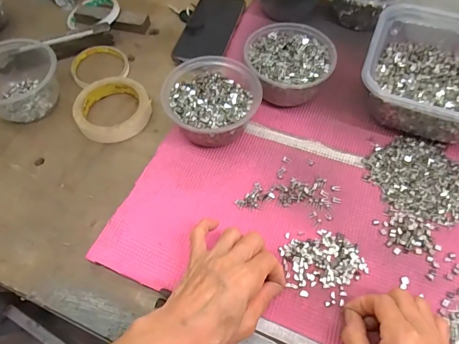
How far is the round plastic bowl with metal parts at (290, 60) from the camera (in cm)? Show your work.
Edge pixels: (243, 57), (337, 57)
Real size ≈ 12.4 cm
Apparent size = 337 − 243 = 94 px
Focal length ≈ 370 px
Distance = focal length × real size / apparent size = 370 × 12.4 / 94 = 48.8 cm
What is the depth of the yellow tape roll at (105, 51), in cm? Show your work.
Edge pixels: (70, 72), (127, 57)
Real size ≈ 8.9 cm
Apparent size = √((127 − 70)² + (72 − 57)²) = 59 px
Distance = focal length × real size / apparent size = 370 × 8.9 / 59 = 55.8 cm
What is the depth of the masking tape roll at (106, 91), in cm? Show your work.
Edge pixels: (72, 109), (152, 109)
Real size ≈ 10.7 cm
Apparent size = 152 − 72 = 80 px
Distance = focal length × real size / apparent size = 370 × 10.7 / 80 = 49.5 cm
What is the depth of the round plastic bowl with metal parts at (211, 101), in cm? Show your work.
Edge pixels: (160, 98), (262, 98)
Real size ≈ 12.8 cm
Apparent size = 262 − 160 = 102 px
Distance = focal length × real size / apparent size = 370 × 12.8 / 102 = 46.4 cm
